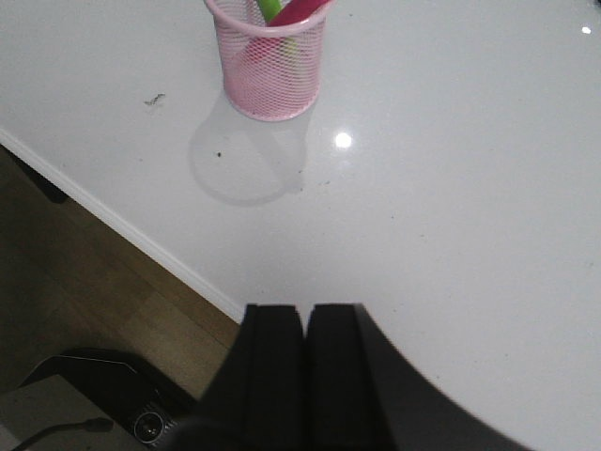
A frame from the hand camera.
The surface at (579, 407) nearer to the lens than the surface at (500, 91)?
Yes
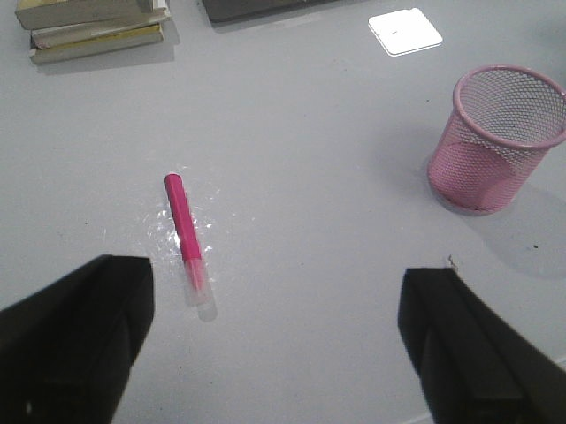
The surface at (475, 200) nearer to the lens than the surface at (154, 42)?
Yes
